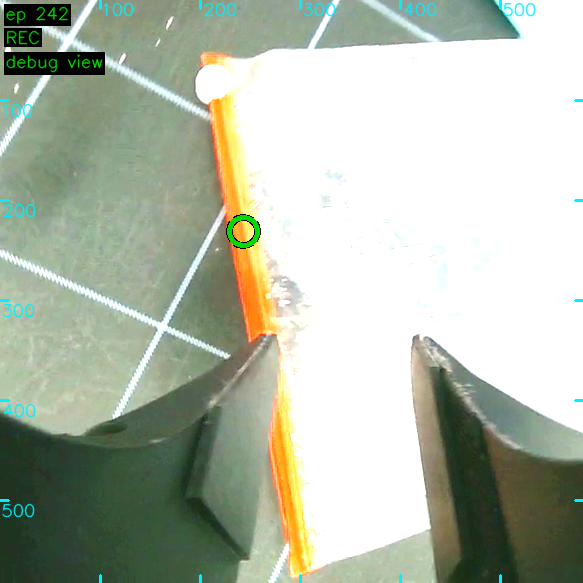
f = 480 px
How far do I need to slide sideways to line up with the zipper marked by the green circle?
5.3 cm left

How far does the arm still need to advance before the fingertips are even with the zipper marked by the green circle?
9.8 cm

